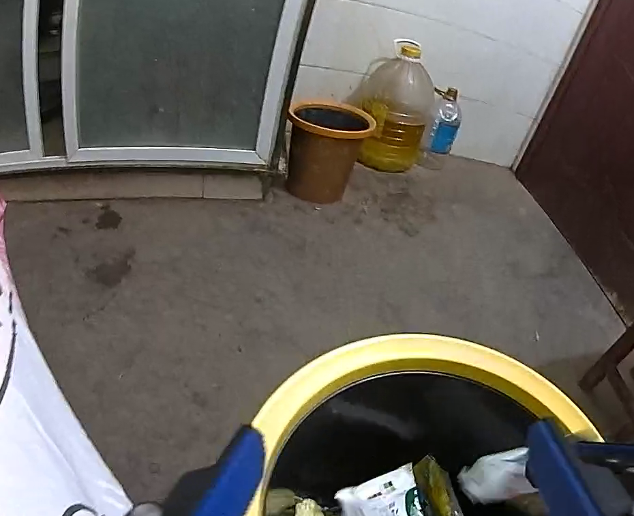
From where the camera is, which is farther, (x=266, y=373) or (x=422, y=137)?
(x=422, y=137)

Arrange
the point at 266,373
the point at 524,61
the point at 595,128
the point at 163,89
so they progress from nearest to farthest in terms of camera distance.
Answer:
the point at 266,373, the point at 163,89, the point at 595,128, the point at 524,61

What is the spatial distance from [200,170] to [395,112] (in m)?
0.739

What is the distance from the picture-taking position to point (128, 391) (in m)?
0.734

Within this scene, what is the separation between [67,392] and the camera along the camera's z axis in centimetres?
70.1

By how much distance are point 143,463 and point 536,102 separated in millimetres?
1999

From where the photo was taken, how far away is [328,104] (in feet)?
4.431

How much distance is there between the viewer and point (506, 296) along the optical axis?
113.8 centimetres

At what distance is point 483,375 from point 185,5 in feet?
3.326

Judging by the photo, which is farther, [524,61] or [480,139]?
[480,139]

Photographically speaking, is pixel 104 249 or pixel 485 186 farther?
pixel 485 186

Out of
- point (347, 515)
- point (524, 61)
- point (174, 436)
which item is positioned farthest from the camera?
point (524, 61)

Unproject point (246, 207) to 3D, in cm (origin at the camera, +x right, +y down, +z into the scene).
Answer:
(-21.3, -15.1, 124.0)

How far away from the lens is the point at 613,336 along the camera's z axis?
109.6cm

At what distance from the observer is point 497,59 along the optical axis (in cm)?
153.6

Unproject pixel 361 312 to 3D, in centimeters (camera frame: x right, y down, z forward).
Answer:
(10.7, 13.1, 99.5)

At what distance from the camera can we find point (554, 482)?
0.277ft

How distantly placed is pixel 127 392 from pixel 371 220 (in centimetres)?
87.2

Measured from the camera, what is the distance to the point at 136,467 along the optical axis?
62.2 centimetres

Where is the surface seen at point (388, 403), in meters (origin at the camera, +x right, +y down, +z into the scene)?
(0.053, 0.110, 0.300)

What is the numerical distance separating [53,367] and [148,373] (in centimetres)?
22.5

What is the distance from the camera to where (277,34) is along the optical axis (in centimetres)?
93.4

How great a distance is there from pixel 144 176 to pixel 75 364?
0.602 metres
